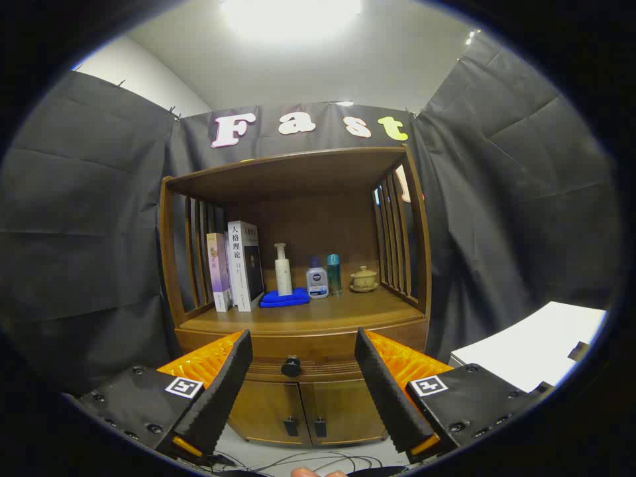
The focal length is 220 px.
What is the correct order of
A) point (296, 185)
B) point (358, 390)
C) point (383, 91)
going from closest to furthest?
point (358, 390)
point (296, 185)
point (383, 91)

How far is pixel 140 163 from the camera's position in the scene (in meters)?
0.81

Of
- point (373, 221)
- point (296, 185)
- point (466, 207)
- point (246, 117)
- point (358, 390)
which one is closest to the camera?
point (358, 390)

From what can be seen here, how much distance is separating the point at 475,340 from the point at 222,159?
1.77 m

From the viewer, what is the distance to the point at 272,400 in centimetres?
33.3

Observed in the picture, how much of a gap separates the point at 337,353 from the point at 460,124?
5.110 feet

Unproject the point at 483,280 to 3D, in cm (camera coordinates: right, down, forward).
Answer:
(78.8, 21.5, 78.9)

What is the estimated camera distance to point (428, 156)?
1356mm

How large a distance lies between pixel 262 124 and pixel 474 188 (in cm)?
140.3

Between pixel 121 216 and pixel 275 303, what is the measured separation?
846mm

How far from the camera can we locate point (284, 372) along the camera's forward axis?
0.32 m

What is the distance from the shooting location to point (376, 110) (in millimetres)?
1486

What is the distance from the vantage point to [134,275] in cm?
67.8

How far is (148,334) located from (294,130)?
155.3 centimetres

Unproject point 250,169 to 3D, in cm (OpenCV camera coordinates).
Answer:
(-14.2, -16.9, 42.6)

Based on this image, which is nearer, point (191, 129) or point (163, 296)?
point (163, 296)

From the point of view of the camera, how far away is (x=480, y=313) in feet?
2.54

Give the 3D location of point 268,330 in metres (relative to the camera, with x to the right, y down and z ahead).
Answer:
(-0.094, 0.205, 0.377)

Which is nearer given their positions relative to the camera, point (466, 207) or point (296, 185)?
point (296, 185)

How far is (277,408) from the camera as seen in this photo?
13.11 inches

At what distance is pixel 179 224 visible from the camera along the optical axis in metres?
0.90

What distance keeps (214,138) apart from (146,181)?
1.794 feet

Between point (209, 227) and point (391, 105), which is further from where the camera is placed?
point (391, 105)
